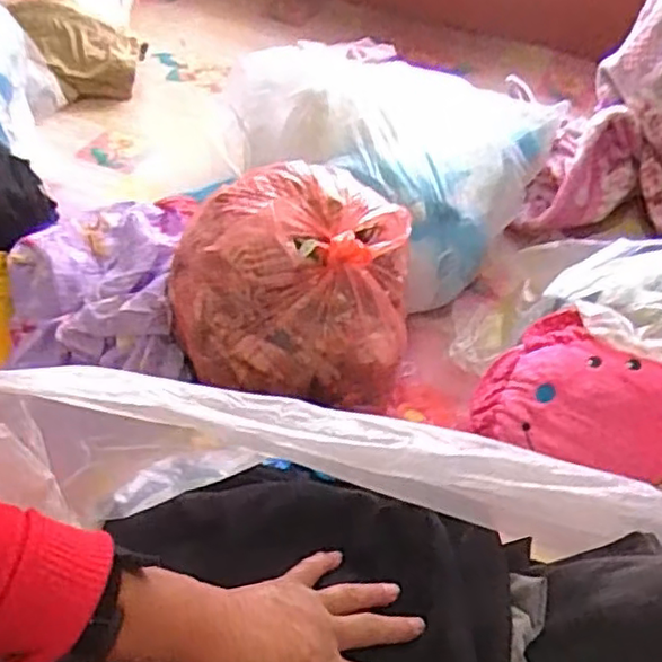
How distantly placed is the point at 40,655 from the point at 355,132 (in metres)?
0.819

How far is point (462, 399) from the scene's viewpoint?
0.936 metres

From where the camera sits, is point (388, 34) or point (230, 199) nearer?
point (230, 199)

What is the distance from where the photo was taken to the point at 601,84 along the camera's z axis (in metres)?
1.330

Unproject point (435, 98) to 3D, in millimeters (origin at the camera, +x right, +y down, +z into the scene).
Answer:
(155, -327, 1146)

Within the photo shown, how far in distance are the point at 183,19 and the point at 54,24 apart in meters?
0.396

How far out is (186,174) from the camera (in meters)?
1.281

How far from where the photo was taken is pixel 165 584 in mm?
417

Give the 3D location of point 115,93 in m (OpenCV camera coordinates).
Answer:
(-0.405, -0.432, 1.494)

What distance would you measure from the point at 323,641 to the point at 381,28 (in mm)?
1638

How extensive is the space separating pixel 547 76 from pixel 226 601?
1.625m

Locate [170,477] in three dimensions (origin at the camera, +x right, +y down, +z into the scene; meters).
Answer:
(-0.119, 0.112, 0.542)

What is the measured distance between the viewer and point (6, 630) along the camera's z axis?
362 millimetres

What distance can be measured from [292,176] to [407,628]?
55.3cm

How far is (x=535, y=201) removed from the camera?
1264mm

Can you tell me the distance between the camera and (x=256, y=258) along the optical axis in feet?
2.658

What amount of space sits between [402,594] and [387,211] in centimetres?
50.9

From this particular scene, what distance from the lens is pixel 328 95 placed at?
1077mm

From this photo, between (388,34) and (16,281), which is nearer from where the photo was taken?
(16,281)

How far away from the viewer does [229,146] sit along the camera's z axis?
124.2 centimetres
